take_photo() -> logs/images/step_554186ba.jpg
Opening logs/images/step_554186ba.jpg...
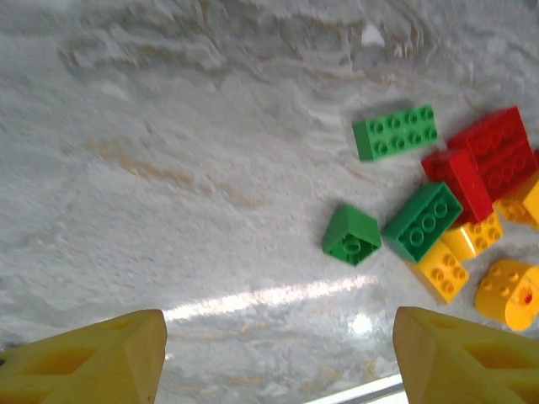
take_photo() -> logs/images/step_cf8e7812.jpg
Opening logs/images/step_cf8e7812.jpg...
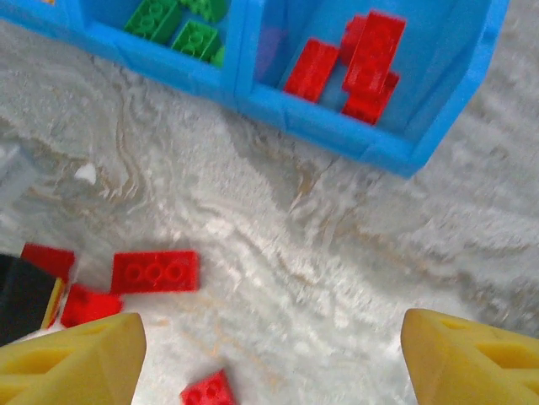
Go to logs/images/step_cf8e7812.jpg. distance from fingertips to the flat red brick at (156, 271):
18.7 centimeters
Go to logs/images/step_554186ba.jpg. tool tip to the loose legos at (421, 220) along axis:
16.6 centimeters
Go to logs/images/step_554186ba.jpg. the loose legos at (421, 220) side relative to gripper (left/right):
right
